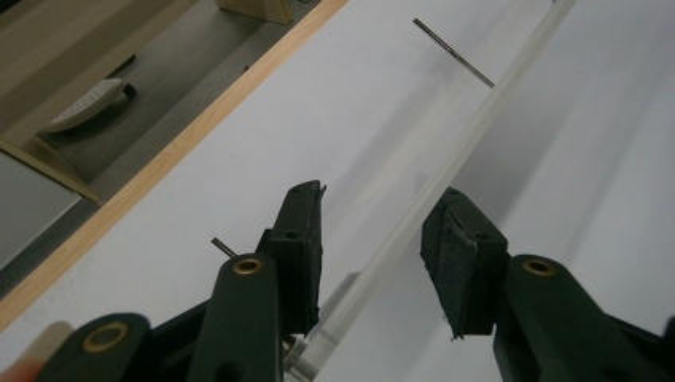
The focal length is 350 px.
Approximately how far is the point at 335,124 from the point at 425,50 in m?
0.146

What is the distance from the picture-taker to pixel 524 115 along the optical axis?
0.326m

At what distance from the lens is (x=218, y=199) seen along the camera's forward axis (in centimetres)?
37.0

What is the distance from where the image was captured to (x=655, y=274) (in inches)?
9.33

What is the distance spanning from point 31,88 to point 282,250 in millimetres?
1386

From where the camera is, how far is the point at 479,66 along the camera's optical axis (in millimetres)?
374

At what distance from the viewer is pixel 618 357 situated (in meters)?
0.048

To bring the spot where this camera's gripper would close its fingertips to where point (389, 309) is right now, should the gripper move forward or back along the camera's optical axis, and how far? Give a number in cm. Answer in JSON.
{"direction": "forward", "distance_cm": 15.2}

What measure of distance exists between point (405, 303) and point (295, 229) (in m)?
0.210

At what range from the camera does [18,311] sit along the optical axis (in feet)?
1.256

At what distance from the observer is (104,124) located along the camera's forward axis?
1.578 metres

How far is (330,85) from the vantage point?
0.419 m

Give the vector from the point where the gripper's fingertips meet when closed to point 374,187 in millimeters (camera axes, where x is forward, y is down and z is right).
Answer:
(213, -12, 25)

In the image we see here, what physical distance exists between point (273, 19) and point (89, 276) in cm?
159.2

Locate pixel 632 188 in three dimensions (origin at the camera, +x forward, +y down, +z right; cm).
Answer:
(26.9, -0.2, 23.1)

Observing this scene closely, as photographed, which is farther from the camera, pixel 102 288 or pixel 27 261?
pixel 27 261

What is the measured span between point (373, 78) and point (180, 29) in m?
1.874

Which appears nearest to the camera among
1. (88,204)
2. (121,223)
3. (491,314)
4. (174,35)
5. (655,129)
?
(491,314)

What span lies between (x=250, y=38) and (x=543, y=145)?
1.629m

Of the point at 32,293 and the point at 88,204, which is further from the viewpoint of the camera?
the point at 88,204

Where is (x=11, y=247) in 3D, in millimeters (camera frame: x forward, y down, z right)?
(1157, 190, -1099)

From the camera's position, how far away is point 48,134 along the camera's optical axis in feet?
5.388

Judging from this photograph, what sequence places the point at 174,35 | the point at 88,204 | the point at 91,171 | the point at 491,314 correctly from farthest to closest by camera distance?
the point at 174,35
the point at 91,171
the point at 88,204
the point at 491,314

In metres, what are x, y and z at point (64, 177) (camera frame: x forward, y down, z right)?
(1.204, -0.049, -0.961)

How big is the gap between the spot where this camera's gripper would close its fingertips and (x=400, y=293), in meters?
0.176

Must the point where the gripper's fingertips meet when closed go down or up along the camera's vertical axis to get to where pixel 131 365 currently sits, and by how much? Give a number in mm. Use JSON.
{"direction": "down", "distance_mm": 18}

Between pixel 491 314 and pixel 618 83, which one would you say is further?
pixel 618 83
